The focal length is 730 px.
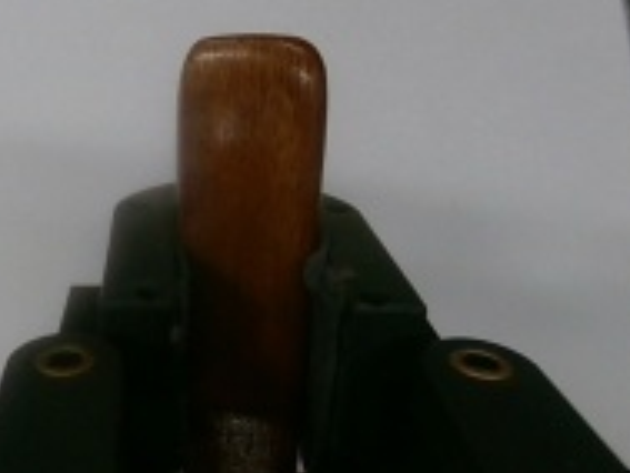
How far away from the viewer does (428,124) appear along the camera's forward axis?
9.20 inches

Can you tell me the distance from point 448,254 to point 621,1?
118mm

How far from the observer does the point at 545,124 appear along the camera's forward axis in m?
0.239

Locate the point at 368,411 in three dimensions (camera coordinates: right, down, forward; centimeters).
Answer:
(0.5, 1.7, 7.6)

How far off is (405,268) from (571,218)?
51 millimetres

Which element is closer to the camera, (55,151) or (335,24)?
(55,151)

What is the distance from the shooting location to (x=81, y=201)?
0.207 m

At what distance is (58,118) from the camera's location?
21.9cm

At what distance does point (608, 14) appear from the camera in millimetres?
263

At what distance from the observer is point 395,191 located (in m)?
0.221

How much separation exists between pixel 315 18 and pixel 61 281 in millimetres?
124

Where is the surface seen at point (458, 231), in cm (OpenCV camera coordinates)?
(3.9, -0.2, 21.8)

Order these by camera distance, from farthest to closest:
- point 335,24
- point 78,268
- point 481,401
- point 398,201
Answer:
point 335,24 → point 398,201 → point 78,268 → point 481,401

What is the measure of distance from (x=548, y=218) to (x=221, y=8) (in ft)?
0.404

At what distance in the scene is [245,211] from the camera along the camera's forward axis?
7.2 centimetres

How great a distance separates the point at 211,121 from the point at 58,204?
151 millimetres

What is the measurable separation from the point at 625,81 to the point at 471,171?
0.205 feet

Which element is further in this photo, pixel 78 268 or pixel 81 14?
pixel 81 14

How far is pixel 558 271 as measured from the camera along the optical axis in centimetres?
21.6

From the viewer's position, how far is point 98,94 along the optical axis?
0.738 feet

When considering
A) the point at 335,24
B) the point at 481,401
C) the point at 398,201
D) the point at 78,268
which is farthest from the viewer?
the point at 335,24

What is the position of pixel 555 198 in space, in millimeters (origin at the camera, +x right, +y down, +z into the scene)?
(67, -11, 227)

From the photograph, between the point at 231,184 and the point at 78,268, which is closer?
the point at 231,184
